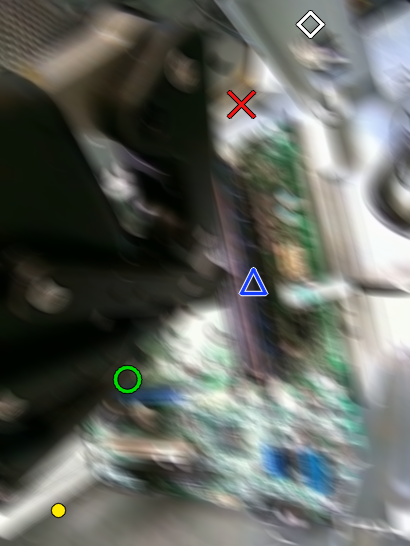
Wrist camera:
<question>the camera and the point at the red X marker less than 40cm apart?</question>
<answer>yes</answer>
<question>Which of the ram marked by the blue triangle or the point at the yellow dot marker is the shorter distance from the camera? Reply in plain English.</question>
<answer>I'd say the ram marked by the blue triangle.</answer>
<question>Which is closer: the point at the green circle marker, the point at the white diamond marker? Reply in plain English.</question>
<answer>The point at the green circle marker is nearer.</answer>
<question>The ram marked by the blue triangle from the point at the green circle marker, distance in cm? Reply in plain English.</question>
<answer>Best guess: 10.3cm.</answer>
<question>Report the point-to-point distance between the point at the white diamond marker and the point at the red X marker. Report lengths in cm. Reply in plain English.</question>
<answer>My estimate is 10.0cm.</answer>
